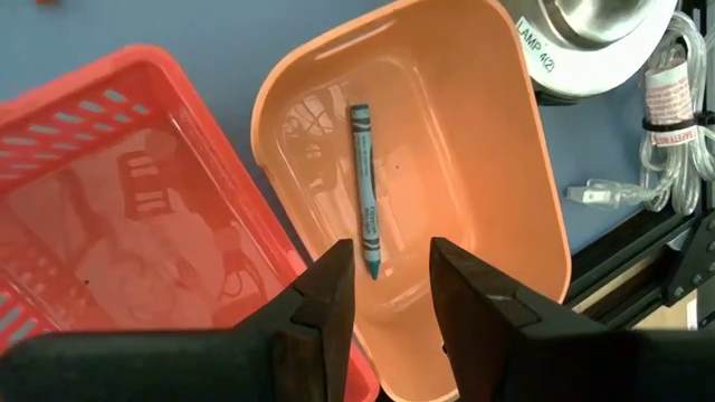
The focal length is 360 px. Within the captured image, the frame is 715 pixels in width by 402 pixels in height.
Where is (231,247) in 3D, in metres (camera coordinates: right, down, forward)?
(-0.058, 0.022, 0.170)

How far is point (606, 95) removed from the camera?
23.5 cm

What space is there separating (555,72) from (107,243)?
21.6 centimetres

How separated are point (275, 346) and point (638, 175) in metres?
0.313

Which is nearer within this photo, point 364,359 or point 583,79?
point 364,359

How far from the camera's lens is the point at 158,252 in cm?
15.9

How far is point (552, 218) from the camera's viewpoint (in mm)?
162

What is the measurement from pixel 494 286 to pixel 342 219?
0.116 metres

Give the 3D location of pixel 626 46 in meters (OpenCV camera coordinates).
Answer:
(0.137, -0.078, 0.183)

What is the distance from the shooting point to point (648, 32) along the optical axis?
0.607ft

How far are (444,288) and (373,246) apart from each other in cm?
9.6

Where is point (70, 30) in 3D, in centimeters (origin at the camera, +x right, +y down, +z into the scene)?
(-10.5, -6.3, 13.3)

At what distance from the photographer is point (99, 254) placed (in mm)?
152

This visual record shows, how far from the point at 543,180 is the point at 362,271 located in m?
0.097

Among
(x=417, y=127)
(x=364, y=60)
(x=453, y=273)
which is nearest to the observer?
(x=453, y=273)

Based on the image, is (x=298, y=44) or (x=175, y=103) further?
(x=298, y=44)

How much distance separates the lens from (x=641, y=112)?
0.249m

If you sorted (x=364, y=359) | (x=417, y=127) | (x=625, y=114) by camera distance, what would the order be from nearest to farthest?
(x=364, y=359) < (x=417, y=127) < (x=625, y=114)

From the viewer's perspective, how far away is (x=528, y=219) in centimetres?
17.5

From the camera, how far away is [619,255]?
0.255 m

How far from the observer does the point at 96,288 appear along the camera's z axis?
0.154m

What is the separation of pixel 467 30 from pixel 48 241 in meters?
0.185

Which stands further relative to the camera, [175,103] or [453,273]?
[175,103]
